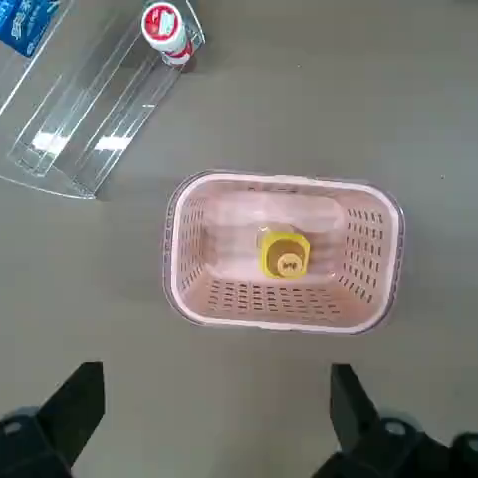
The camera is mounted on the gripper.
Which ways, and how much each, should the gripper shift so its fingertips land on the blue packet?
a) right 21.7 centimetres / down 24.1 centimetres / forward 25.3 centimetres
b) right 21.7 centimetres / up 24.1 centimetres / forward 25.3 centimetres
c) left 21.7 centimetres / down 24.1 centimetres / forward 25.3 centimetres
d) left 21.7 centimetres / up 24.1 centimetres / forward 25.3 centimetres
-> d)
